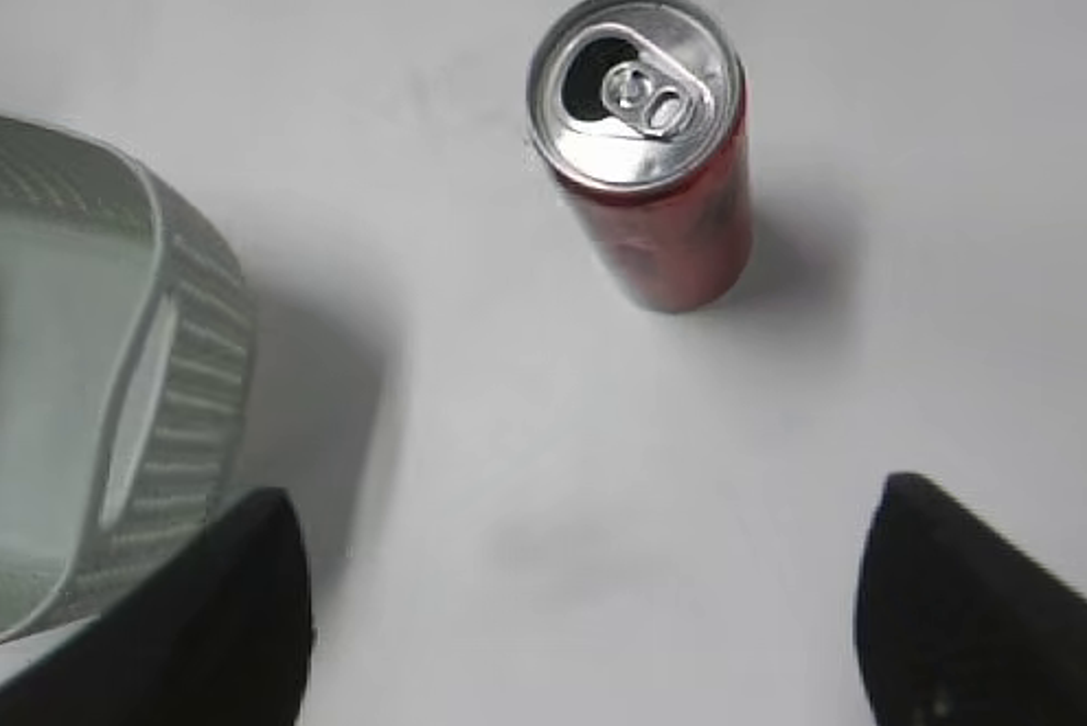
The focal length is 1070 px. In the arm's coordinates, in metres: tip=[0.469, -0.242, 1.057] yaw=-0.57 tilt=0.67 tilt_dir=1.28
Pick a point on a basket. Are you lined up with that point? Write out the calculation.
Basket: pixel (73, 316)
Where the gripper would land if lowered straight down: (737, 570)
Offset right in the image ~ -0.261 m
Offset up in the image ~ 0.103 m
Image right, in the arm's axes = (cos(yaw), sin(yaw)) = (cos(-0.57), sin(-0.57)) = (0.842, -0.540)
Image up, in the arm's axes = (-sin(yaw), cos(yaw)) = (0.540, 0.842)
Move = offset right * image right + offset up * image up = -0.261 * (0.842, -0.540) + 0.103 * (0.540, 0.842) = (-0.164, 0.228) m
New position = tip + move = (0.469, -0.242) + (-0.164, 0.228) = (0.305, -0.014) m
Length of the move = sqrt((-0.164)**2 + 0.228**2) = 0.281 m
Lined up (within 0.02 m)? 0.281 >= 0.02, so no
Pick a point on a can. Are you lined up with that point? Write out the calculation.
Can: pixel (638, 86)
Where the gripper would land if lowered straight down: (737, 570)
Offset right in the image ~ -0.010 m
Offset up in the image ~ 0.118 m
Image right, in the arm's axes = (cos(yaw), sin(yaw)) = (cos(-0.57), sin(-0.57)) = (0.842, -0.540)
Image up, in the arm's axes = (-sin(yaw), cos(yaw)) = (0.540, 0.842)
Move = offset right * image right + offset up * image up = -0.010 * (0.842, -0.540) + 0.118 * (0.540, 0.842) = (0.055, 0.105) m
New position = tip + move = (0.469, -0.242) + (0.055, 0.105) = (0.524, -0.137) m
Length of the move = sqrt(0.055**2 + 0.105**2) = 0.119 m
Lined up (within 0.02 m)? 0.119 >= 0.02, so no
